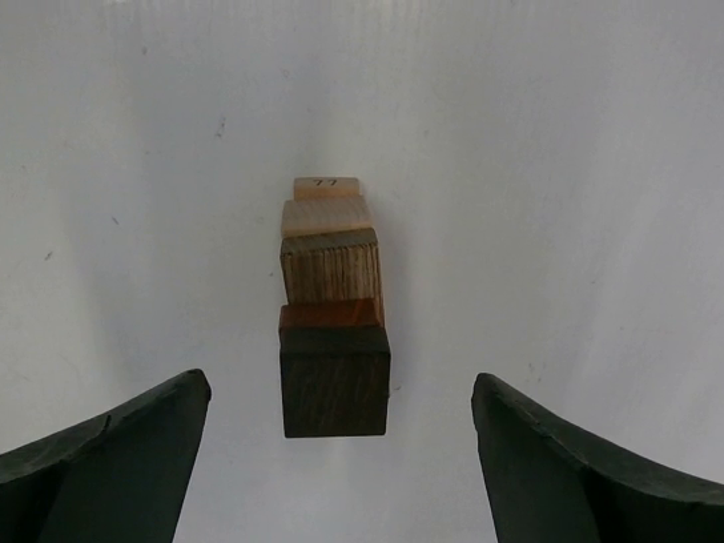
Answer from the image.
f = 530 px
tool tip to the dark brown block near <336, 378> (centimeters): 0.5
